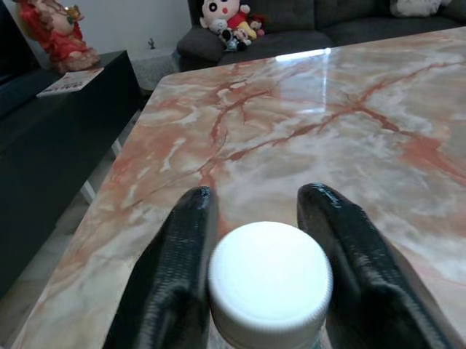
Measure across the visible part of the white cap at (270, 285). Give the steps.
Physical size ≈ 2.6 cm
Opposite edges: (209, 285), (331, 285)
Size in the image = 331 − 209 = 122 px
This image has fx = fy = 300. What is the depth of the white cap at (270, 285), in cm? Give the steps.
Distance from the camera = focal length × physical size ÷ size in the image = 300 × 2.6 ÷ 122 = 6.4 cm
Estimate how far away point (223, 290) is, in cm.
6.3
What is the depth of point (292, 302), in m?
0.061
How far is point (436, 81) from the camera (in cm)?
43.0
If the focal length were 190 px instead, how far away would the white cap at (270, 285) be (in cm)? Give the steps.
Distance from the camera = focal length × physical size ÷ size in the image = 190 × 2.6 ÷ 122 = 4.0 cm
